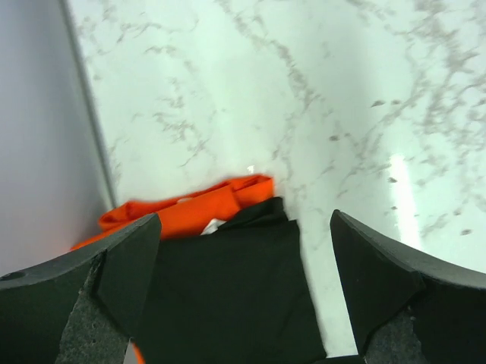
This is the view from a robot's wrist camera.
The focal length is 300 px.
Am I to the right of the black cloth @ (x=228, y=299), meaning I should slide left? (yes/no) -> yes
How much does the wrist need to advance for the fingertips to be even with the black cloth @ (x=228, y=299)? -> 1.7 inches
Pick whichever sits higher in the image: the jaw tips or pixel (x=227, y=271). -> the jaw tips
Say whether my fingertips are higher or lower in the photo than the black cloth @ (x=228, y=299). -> higher
